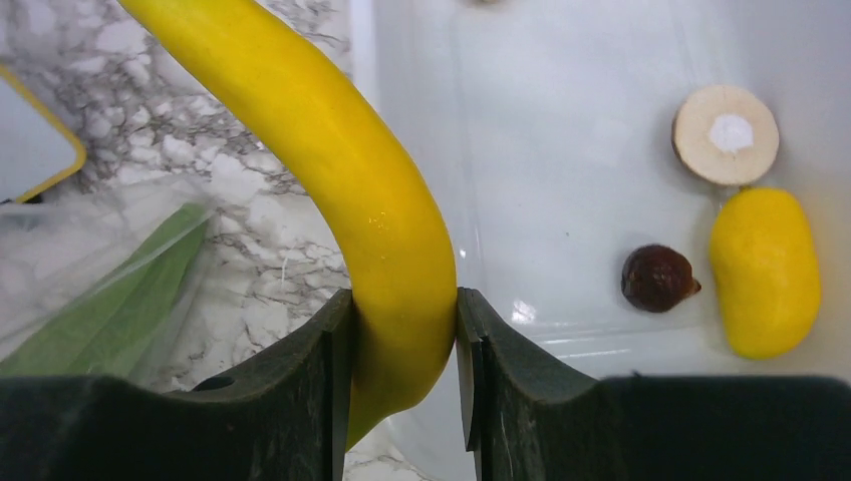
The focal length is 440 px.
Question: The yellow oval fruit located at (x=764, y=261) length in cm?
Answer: 11.5 centimeters

